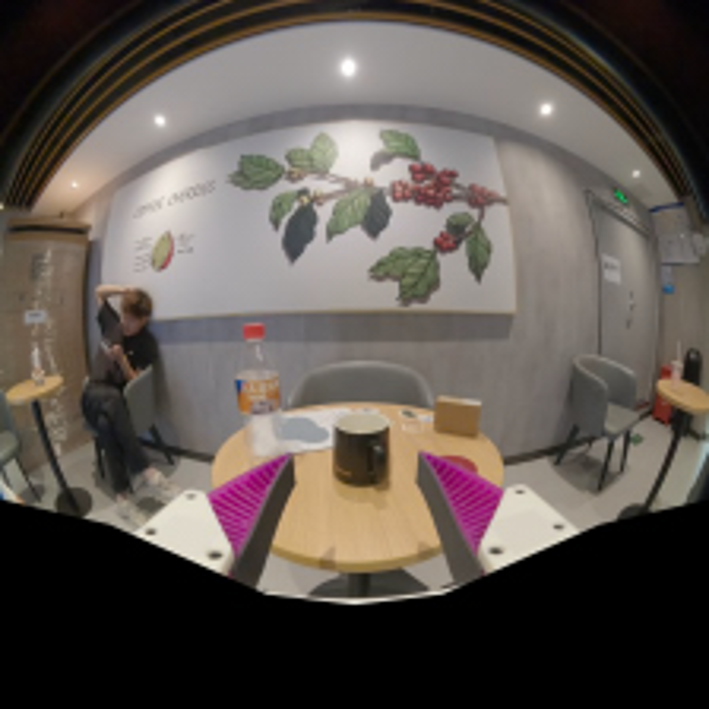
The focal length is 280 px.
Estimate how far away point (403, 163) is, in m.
1.303
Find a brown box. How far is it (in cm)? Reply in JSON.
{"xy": [457, 416], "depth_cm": 55.3}
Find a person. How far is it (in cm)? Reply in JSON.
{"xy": [128, 349], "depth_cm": 134.4}
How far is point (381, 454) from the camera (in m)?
0.380
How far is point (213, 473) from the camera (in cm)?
39.5
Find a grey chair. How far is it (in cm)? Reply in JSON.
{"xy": [365, 384], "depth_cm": 136.5}
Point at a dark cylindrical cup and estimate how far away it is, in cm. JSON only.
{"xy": [362, 447], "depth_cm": 38.9}
